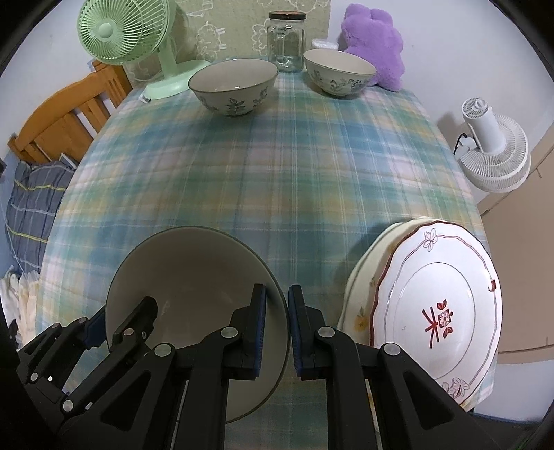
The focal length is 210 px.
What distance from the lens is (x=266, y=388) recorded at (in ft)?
0.339

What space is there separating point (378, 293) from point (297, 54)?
434mm

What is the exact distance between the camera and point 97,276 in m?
0.186

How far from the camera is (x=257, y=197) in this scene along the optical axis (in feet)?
0.729

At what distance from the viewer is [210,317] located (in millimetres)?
150

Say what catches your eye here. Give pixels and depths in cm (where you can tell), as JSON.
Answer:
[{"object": "stacked plates", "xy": [440, 311], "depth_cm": 14.7}, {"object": "tablecloth", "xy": [277, 172], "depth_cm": 23.5}, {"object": "jar", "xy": [287, 39]}, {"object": "fan", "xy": [125, 37]}]

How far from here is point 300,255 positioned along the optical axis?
0.197m

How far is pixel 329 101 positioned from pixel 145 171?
0.305m

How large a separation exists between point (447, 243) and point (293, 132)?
23.0 cm

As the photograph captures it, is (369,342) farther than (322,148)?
No

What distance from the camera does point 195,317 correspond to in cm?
15.0

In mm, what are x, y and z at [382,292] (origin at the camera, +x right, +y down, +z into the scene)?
(75, 39, 133)

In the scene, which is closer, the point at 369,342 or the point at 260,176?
the point at 369,342

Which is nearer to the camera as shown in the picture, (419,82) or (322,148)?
(322,148)

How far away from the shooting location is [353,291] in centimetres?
14.5

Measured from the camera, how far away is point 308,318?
3.53 inches

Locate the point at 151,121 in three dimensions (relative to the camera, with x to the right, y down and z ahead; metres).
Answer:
(-0.219, -0.205, 0.290)

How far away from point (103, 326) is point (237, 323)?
10.6 centimetres
